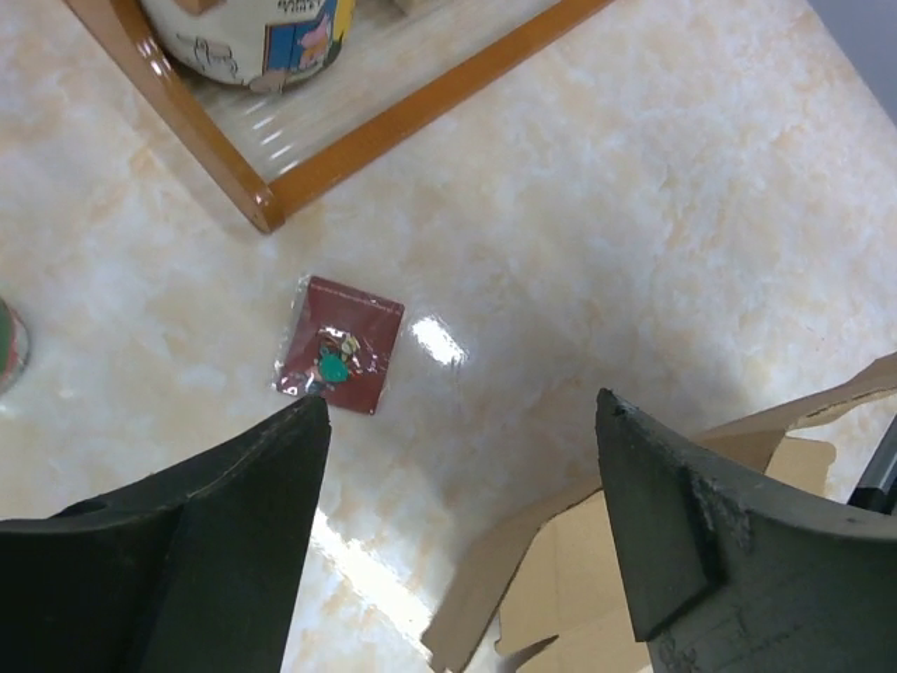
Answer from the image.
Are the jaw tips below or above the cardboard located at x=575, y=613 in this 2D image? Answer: above
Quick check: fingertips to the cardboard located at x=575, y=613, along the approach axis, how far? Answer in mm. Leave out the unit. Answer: 9
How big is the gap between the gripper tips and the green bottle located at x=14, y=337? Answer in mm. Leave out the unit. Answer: 227
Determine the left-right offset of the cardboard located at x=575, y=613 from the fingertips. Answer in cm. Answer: right: 7.6
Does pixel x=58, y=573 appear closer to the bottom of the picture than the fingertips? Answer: yes
